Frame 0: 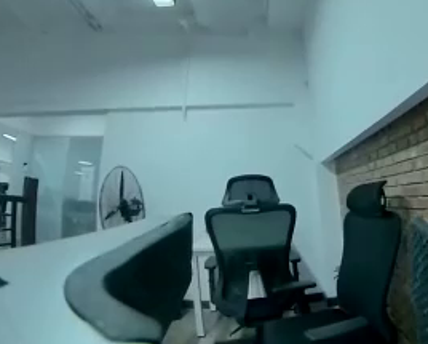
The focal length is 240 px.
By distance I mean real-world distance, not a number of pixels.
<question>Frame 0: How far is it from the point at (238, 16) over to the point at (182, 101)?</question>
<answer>Straight line: 1.25m.</answer>
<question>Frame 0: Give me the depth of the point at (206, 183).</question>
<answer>2.65m, roughly.</answer>
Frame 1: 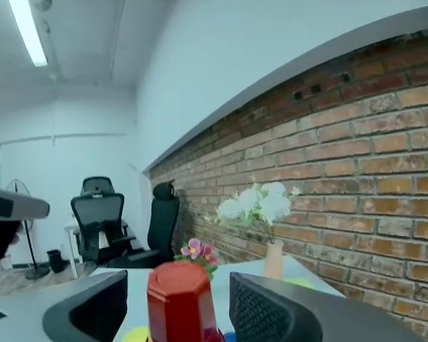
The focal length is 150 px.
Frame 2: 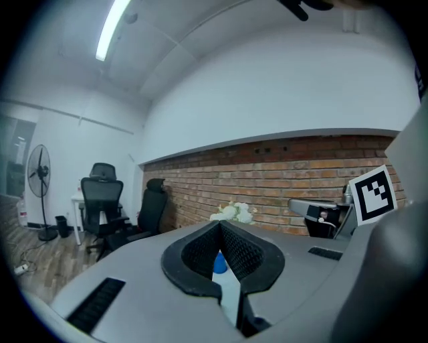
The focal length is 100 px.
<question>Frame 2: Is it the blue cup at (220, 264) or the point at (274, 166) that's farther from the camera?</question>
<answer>Looks like the point at (274, 166).</answer>
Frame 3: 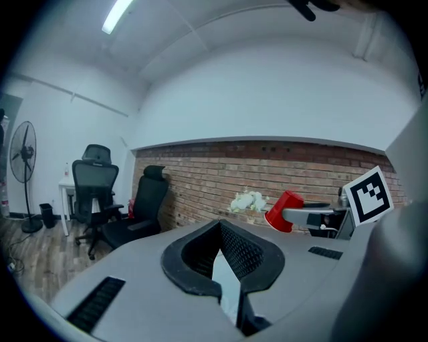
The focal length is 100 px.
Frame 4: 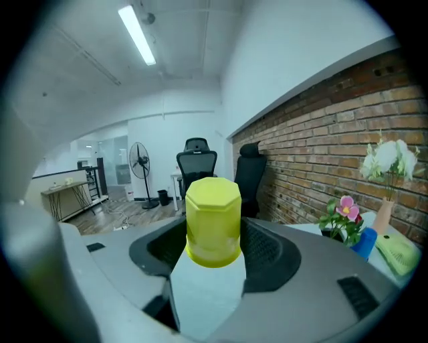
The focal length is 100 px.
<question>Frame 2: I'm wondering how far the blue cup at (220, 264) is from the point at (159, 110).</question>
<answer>Close to 2.27m.</answer>
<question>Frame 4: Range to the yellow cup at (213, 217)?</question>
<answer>0.07m, roughly.</answer>
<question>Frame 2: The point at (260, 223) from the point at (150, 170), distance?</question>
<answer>Around 1.97m, point to point.</answer>
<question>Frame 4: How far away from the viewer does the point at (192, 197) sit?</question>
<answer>0.08m or so.</answer>
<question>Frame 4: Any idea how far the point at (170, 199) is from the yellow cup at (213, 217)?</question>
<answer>They're about 2.64m apart.</answer>
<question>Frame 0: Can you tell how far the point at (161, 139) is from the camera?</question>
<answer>It's about 2.83m away.</answer>
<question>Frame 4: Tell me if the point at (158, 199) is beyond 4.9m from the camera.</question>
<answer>no</answer>
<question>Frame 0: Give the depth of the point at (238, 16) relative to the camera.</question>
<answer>About 2.56m from the camera.</answer>
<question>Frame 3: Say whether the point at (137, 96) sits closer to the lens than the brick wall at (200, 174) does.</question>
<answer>no</answer>
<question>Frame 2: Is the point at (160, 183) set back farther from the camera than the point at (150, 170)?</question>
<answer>no</answer>
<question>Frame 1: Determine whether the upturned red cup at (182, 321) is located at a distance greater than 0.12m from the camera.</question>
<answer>no</answer>
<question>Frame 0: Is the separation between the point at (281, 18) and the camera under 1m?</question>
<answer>no</answer>
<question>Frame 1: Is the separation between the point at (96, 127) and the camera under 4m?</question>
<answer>yes</answer>
